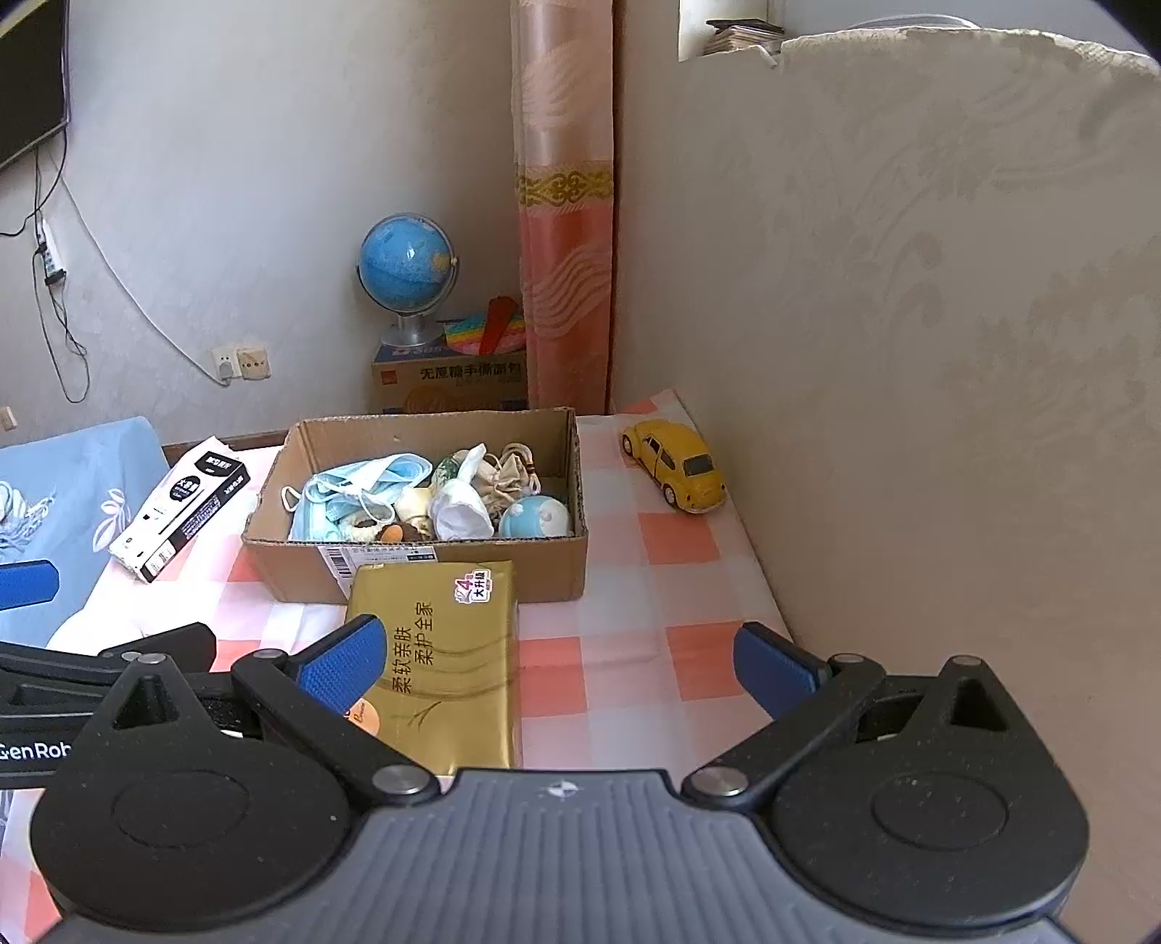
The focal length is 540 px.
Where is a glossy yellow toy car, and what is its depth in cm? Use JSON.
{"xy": [671, 450], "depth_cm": 42.6}
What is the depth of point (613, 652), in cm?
32.6
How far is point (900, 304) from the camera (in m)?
0.205
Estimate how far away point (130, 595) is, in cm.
35.0
